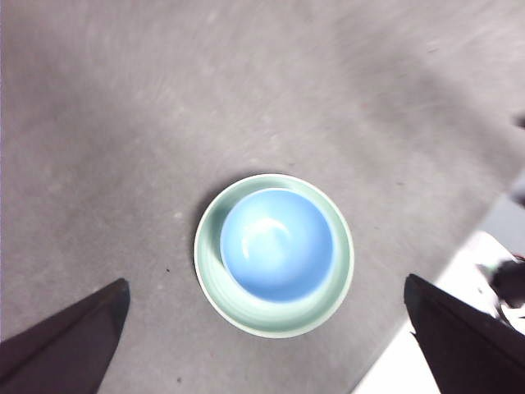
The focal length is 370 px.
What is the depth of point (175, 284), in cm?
44.5
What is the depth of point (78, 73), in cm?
49.6
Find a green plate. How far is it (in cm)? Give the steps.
Pixel: (211, 272)
Edge pixels: (273, 174), (273, 337)
Apparent span = 337 − 174 = 163 px
Actual span ≈ 20.4 cm
Distance = focal length × actual span ÷ apparent span = 370 × 20.4 ÷ 163 = 46.3 cm
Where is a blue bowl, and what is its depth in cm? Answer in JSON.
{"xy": [276, 243], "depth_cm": 47.5}
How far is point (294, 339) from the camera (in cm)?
45.4
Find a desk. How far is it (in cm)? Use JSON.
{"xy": [165, 107], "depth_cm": 50.6}
